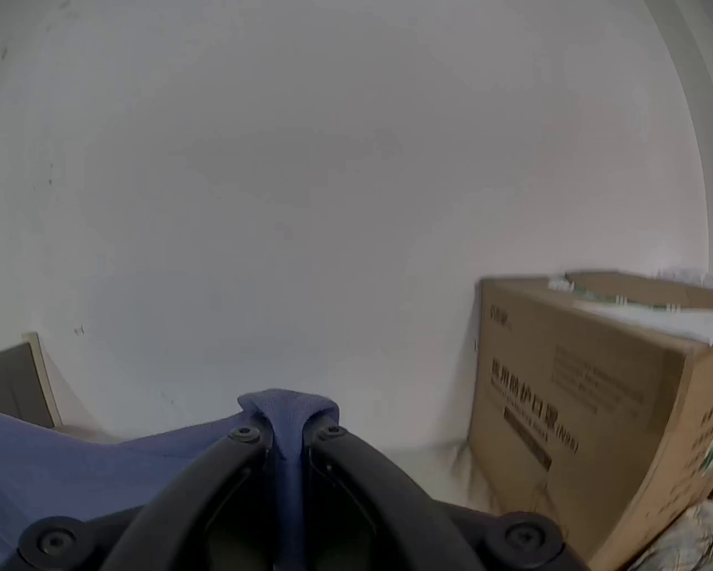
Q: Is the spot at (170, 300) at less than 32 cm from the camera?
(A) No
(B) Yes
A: A
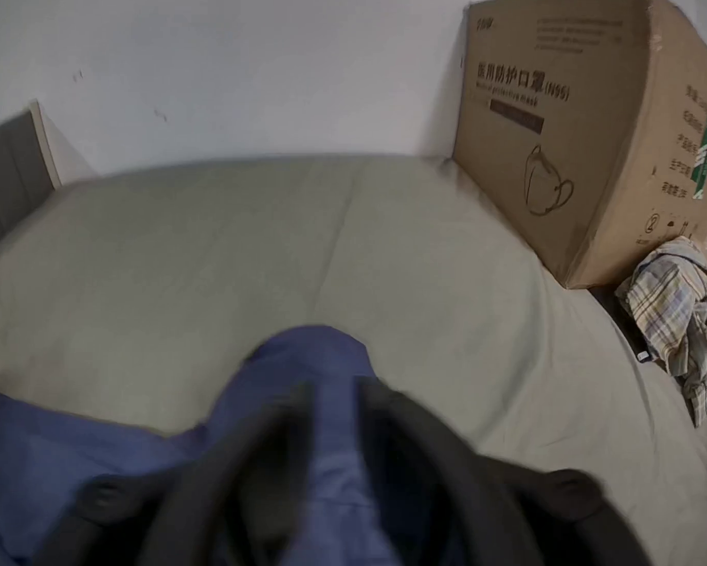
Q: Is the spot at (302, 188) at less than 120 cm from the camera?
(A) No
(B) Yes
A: B
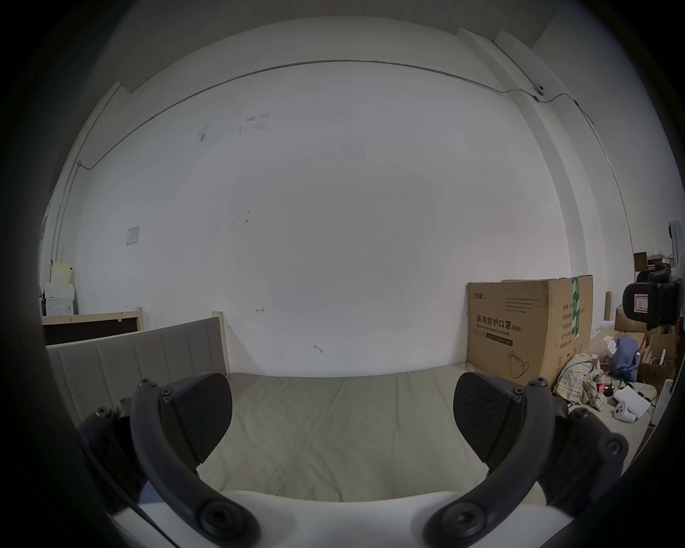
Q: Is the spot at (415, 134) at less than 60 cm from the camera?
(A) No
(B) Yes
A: A
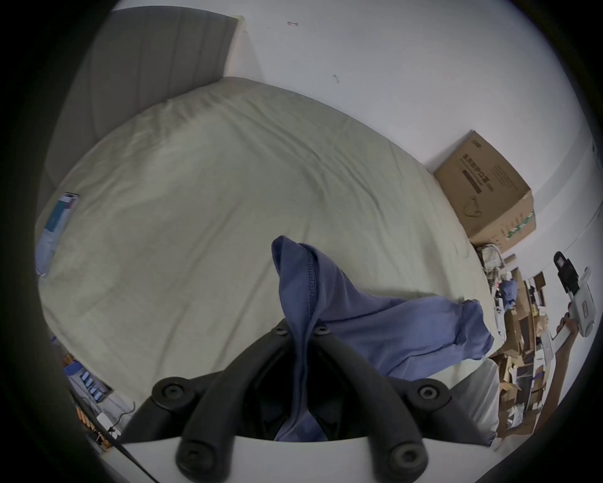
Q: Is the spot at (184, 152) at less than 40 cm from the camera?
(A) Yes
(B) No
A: A
